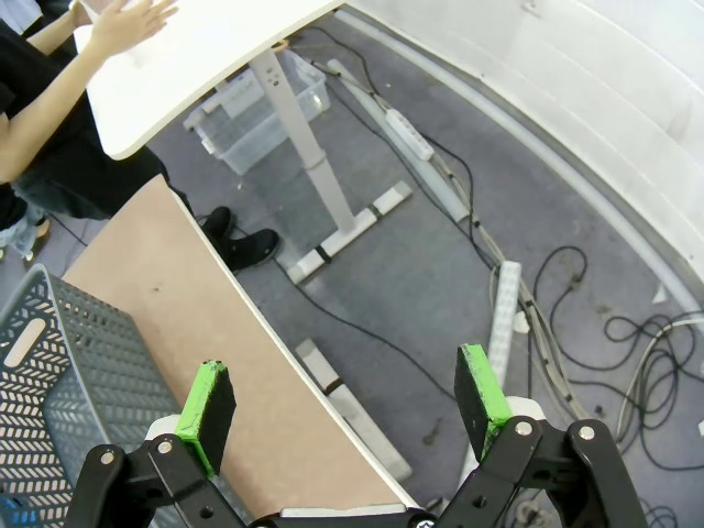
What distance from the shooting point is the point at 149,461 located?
0.087 metres

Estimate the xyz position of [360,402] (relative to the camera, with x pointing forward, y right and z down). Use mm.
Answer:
(1200, 26, 395)

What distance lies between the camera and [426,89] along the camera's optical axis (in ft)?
4.926

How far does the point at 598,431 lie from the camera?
84mm

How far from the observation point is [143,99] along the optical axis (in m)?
0.518

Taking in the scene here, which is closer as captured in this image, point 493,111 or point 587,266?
point 587,266

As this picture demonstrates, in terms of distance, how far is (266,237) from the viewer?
1.386 meters

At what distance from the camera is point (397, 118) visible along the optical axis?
1.426 metres

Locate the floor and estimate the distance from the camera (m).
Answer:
(440, 276), 1.264 m

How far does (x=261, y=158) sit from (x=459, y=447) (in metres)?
1.296

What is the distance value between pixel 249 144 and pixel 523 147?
3.387ft

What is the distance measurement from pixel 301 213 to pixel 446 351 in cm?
70.3

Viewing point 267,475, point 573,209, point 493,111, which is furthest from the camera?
point 493,111

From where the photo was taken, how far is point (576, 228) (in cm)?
119.5

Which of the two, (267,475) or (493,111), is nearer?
(267,475)

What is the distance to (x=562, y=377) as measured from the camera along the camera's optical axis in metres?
1.070

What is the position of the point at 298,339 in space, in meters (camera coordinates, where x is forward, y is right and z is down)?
(1.307, -0.176, 0.215)

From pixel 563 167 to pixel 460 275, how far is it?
55.9 cm
